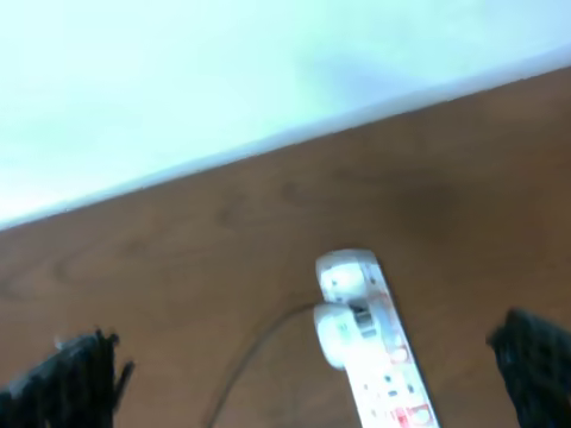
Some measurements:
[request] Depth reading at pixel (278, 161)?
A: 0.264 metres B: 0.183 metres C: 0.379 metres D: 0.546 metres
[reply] D
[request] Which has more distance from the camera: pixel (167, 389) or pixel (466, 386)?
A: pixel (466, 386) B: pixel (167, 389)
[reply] B
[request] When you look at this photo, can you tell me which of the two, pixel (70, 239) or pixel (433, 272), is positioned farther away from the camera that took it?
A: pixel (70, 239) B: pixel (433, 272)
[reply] A
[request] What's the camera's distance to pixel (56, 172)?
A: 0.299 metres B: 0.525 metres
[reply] B
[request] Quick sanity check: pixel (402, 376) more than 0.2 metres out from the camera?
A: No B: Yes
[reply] B
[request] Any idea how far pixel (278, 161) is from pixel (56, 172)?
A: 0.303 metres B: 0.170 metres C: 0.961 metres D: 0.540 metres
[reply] A
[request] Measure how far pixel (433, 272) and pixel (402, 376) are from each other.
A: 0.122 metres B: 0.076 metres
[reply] A
